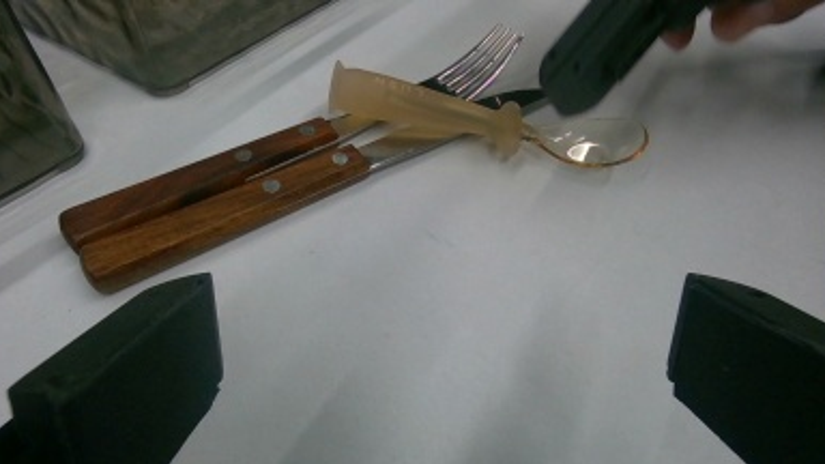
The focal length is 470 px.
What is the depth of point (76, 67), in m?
0.208
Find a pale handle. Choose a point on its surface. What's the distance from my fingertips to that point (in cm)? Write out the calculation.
Where the fingertips would meet: at (441, 289), depth ≈ 11.4 cm
Pale handle: at (372, 95), depth ≈ 18.3 cm
Forward = object depth - fingertip depth = 18.3 - 11.4 = 6.9 cm
Right of the fingertips ≈ -2.1 cm
Down from the fingertips ≈ -7.1 cm
Distance = √(forward² + right² + down²) = √(6.9² + (-2.1)² + (-7.1)²) = 10.1 cm
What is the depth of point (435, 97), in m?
0.187
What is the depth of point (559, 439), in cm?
12.6
